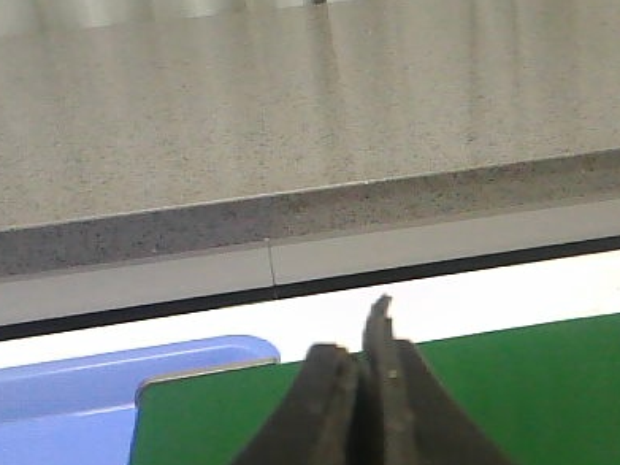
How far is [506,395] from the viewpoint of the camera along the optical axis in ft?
1.294

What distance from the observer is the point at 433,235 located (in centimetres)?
61.2

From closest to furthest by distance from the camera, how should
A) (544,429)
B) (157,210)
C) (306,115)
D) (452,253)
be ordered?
(544,429) → (157,210) → (452,253) → (306,115)

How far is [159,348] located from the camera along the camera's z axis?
1.741 feet

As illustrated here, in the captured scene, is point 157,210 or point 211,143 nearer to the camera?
point 157,210

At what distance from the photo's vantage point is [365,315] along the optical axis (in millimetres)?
587

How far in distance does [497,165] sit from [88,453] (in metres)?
0.346

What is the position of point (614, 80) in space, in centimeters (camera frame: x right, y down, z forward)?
(28.8, -14.4, 72.4)

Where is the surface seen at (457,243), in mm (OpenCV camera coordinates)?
(118, 9, 618)

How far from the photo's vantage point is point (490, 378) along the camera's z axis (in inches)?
16.04

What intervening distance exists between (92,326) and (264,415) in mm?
261

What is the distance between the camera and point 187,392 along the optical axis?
0.426 m

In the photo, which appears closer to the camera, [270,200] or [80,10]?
[270,200]

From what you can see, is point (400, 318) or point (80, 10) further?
point (80, 10)

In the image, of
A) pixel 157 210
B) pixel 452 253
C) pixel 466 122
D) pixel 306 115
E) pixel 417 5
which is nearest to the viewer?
pixel 157 210

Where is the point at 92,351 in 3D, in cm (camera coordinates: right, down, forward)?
(-15.7, 8.6, 58.4)

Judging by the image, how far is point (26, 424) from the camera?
525 mm

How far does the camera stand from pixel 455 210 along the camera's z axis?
60.1cm

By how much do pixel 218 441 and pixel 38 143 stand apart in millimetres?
421

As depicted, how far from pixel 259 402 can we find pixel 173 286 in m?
0.218

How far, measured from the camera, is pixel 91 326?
0.622m

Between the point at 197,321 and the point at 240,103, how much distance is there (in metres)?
0.252

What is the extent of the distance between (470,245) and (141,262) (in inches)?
10.05
